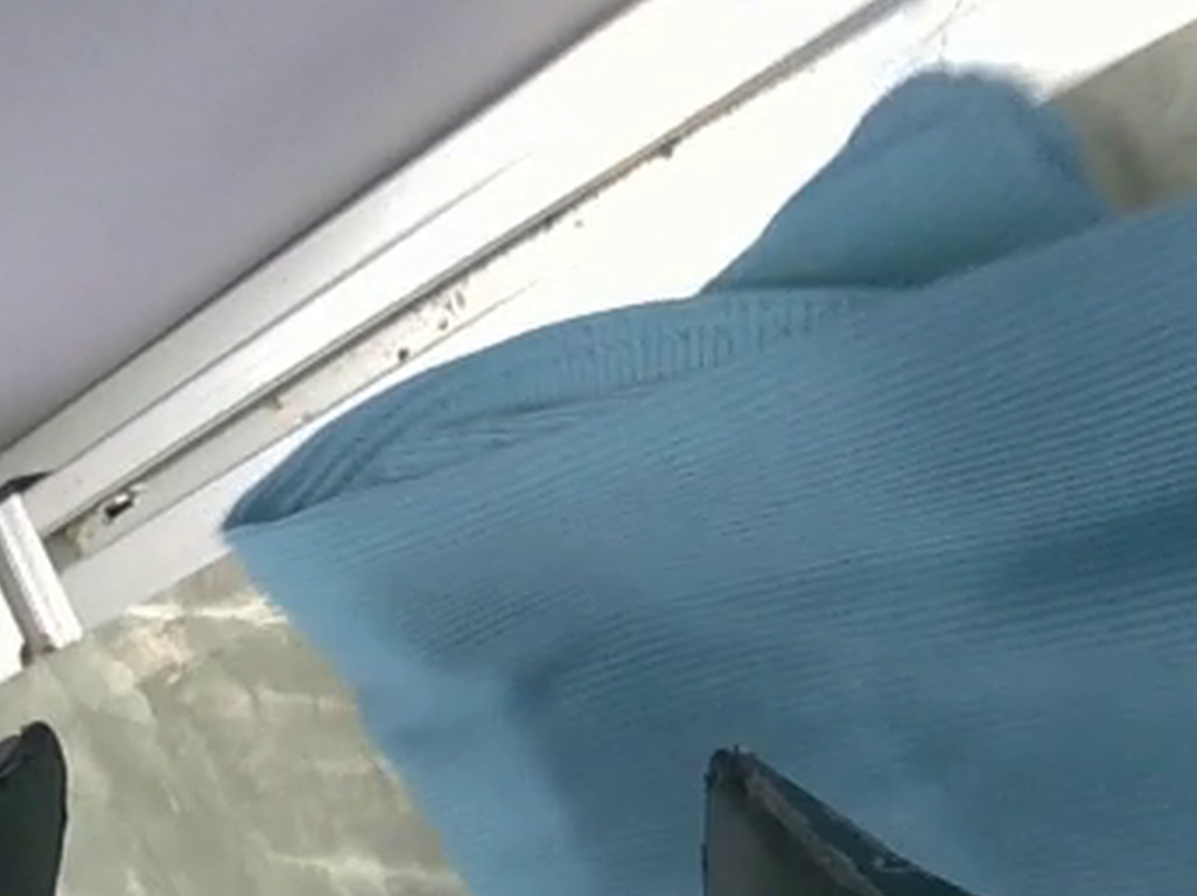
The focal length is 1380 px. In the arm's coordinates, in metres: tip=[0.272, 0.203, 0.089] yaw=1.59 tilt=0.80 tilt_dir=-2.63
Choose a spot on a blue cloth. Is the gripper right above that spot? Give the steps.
Blue cloth: at (1114, 551)
Where the gripper would land: (549, 681)
Offset right in the image ≈ 0.070 m
Offset up in the image ≈ 0.023 m
Image right, in the arm's axes = (cos(yaw), sin(yaw)) = (cos(1.59), sin(1.59)) = (-0.019, 1.000)
Image up, in the arm's axes = (-sin(yaw), cos(yaw)) = (-1.000, -0.019)
Move = offset right × image right + offset up × image up = 0.070 × (-0.019, 1.000) + 0.023 × (-1.000, -0.019) = (-0.024, 0.070) m
Target = tip + move = (0.272, 0.203) + (-0.024, 0.070) = (0.248, 0.273) m
Distance to move = √((-0.024)² + 0.070²) = 0.074 m
Lined up (within 0.02 m)? 0.074 ≥ 0.02, so no
